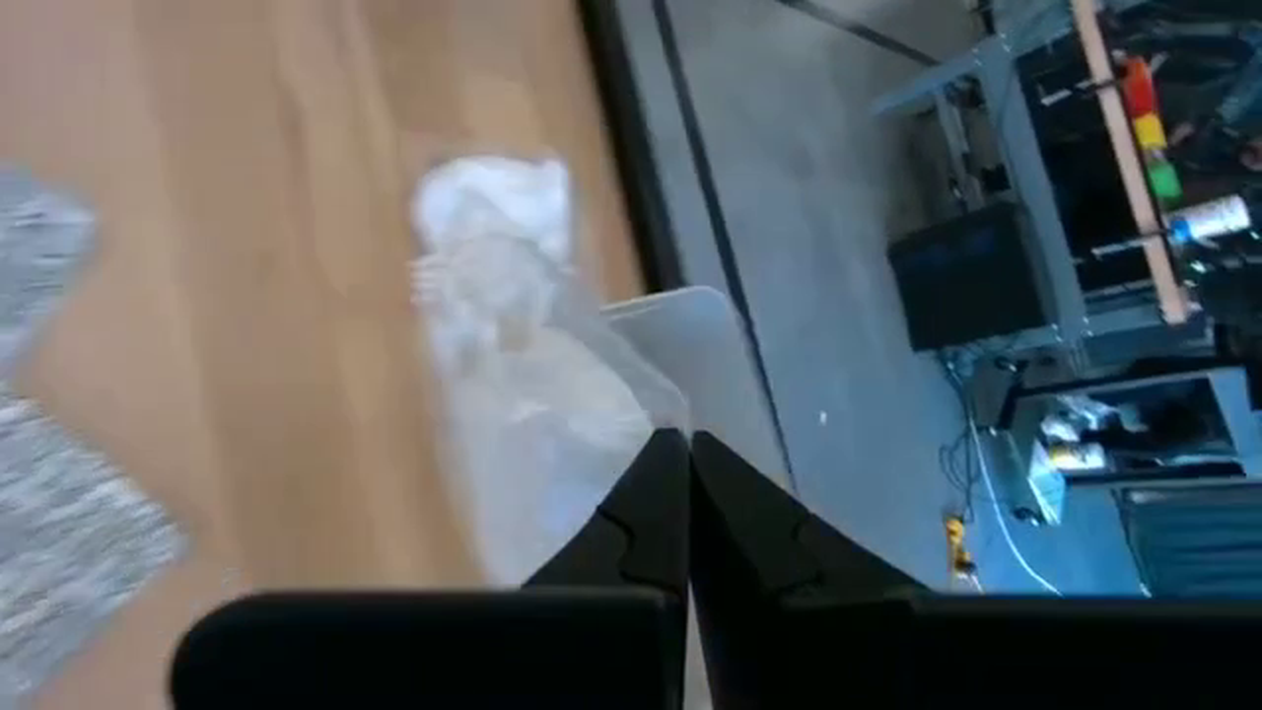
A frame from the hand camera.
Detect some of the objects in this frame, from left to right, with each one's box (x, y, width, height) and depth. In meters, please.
1. gray cloth: [0, 166, 183, 542]; 0.202 m
2. metal frame rack: [874, 36, 315, 311]; 2.433 m
3. black box: [887, 203, 162, 148]; 2.512 m
4. yellow tool: [945, 517, 31, 65]; 2.572 m
5. white bottle: [1167, 195, 85, 50]; 2.232 m

